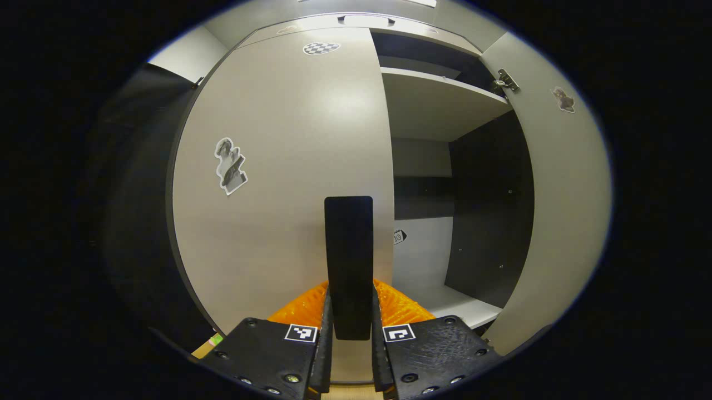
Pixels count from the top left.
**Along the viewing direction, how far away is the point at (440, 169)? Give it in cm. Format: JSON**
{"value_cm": 42.3}

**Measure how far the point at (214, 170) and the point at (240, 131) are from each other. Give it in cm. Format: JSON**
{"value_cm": 5.2}

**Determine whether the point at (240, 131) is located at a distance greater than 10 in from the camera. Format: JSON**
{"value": false}

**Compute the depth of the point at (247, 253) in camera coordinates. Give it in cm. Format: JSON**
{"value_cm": 14.3}

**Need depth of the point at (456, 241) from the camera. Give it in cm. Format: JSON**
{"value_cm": 40.5}

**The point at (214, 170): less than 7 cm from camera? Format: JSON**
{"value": false}

